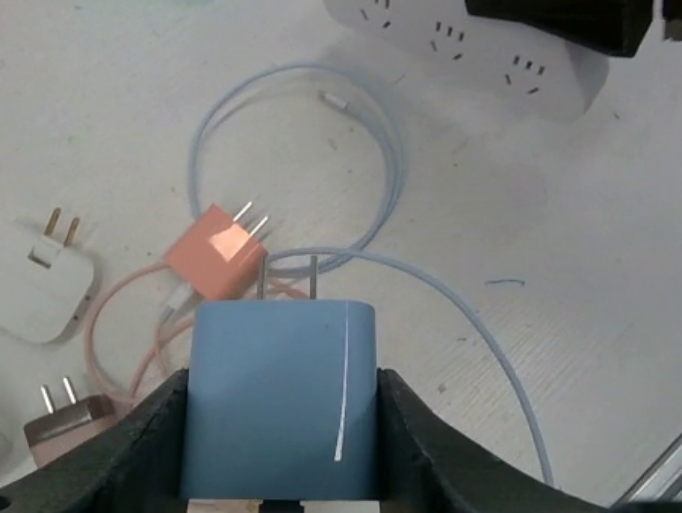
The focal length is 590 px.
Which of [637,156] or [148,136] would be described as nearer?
[148,136]

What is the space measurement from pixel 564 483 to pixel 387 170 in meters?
0.210

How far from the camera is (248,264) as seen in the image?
1.047ft

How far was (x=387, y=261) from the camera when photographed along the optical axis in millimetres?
354

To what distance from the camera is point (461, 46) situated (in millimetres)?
290

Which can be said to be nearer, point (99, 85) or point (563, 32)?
point (563, 32)

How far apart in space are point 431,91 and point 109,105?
0.201 meters

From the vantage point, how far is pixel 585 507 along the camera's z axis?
6.8 cm

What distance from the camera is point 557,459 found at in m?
0.338

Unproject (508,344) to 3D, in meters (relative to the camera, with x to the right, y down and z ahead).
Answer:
(0.099, 0.052, 0.350)

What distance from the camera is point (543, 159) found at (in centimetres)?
37.7

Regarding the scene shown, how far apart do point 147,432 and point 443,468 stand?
0.050 meters

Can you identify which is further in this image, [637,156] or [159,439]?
[637,156]

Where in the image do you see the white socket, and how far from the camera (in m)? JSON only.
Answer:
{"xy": [469, 23], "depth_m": 0.277}

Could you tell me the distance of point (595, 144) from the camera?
1.255 ft

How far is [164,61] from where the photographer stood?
369mm

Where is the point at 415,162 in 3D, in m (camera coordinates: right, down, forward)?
(0.046, -0.058, 0.369)

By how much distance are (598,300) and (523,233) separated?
2.35 inches

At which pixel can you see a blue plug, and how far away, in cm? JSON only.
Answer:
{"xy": [279, 366], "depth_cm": 12.3}
